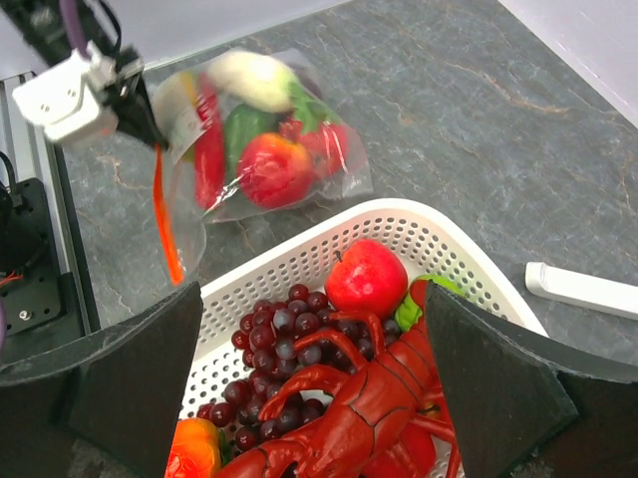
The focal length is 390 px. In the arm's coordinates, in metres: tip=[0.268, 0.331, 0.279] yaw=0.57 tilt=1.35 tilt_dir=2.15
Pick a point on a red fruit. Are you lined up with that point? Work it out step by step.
Red fruit: at (369, 278)
Where the gripper would land, going straight down: (318, 368)
Error right in the image ~ 0.045 m
Error up in the image ~ 0.079 m
Image right, in the arm's axes = (cos(yaw), sin(yaw)) = (cos(0.57), sin(0.57)) = (0.842, 0.540)
Image up, in the arm's axes = (-sin(yaw), cos(yaw)) = (-0.540, 0.842)
Move = error right * image right + error up * image up = 0.045 * (0.842, 0.540) + 0.079 * (-0.540, 0.842) = (-0.005, 0.091) m
New position = tip + move = (0.268, 0.331) + (-0.005, 0.091) = (0.263, 0.422) m
Length of the move = sqrt((-0.005)**2 + 0.091**2) = 0.091 m
Lined up (within 0.02 m)? 0.091 >= 0.02, so no
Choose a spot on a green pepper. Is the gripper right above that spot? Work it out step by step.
Green pepper: at (409, 313)
Where the gripper would land, going straight down: (318, 368)
Error right in the image ~ 0.081 m
Error up in the image ~ 0.053 m
Image right, in the arm's axes = (cos(yaw), sin(yaw)) = (cos(0.57), sin(0.57)) = (0.842, 0.540)
Image up, in the arm's axes = (-sin(yaw), cos(yaw)) = (-0.540, 0.842)
Move = error right * image right + error up * image up = 0.081 * (0.842, 0.540) + 0.053 * (-0.540, 0.842) = (0.040, 0.088) m
New position = tip + move = (0.268, 0.331) + (0.040, 0.088) = (0.308, 0.419) m
Length of the move = sqrt(0.040**2 + 0.088**2) = 0.097 m
Lined up (within 0.02 m)? 0.097 >= 0.02, so no
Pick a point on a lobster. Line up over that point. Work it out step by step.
Lobster: at (380, 398)
Where the gripper would land, going straight down: (318, 368)
Error right in the image ~ 0.042 m
Error up in the image ~ -0.025 m
Image right, in the arm's axes = (cos(yaw), sin(yaw)) = (cos(0.57), sin(0.57)) = (0.842, 0.540)
Image up, in the arm's axes = (-sin(yaw), cos(yaw)) = (-0.540, 0.842)
Move = error right * image right + error up * image up = 0.042 * (0.842, 0.540) + (-0.025) * (-0.540, 0.842) = (0.049, 0.002) m
New position = tip + move = (0.268, 0.331) + (0.049, 0.002) = (0.317, 0.333) m
Length of the move = sqrt(0.049**2 + 0.002**2) = 0.049 m
Lined up before the move (within 0.02 m)? 0.049 >= 0.02, so no
